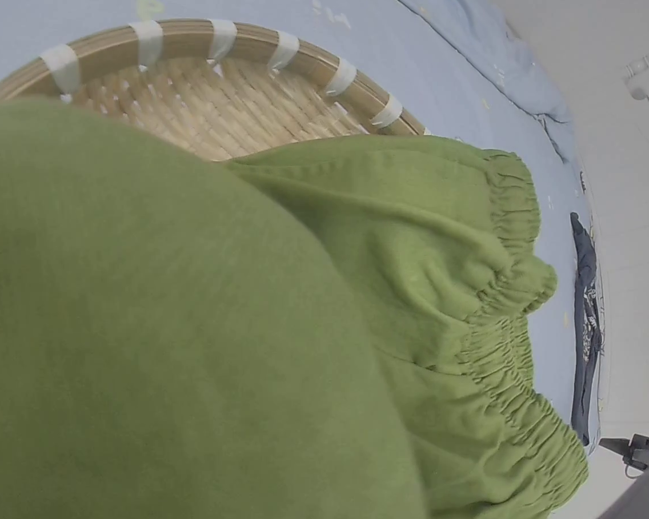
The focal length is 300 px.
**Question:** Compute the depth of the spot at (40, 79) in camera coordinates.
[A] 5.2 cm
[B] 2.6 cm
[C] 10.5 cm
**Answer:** A

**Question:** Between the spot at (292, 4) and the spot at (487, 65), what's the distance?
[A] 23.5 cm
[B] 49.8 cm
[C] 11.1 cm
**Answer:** B

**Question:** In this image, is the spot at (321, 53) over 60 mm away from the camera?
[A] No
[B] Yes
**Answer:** B

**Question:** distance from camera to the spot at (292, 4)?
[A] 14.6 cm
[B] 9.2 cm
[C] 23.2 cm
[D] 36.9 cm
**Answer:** C

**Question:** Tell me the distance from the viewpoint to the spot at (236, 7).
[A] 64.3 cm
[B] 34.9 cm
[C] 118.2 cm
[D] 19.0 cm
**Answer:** D

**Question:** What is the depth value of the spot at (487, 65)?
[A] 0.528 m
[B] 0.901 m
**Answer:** A

